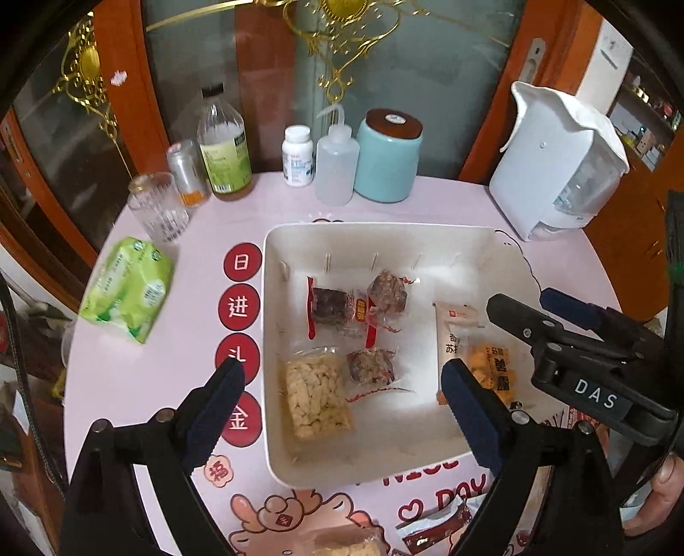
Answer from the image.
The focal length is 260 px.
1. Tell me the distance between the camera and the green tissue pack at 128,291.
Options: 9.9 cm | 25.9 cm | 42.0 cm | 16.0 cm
25.9 cm
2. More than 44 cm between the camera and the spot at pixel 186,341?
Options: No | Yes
No
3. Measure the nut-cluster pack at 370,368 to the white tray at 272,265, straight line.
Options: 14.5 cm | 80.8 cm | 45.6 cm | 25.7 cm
14.5 cm
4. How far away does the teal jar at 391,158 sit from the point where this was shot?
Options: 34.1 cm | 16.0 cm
34.1 cm
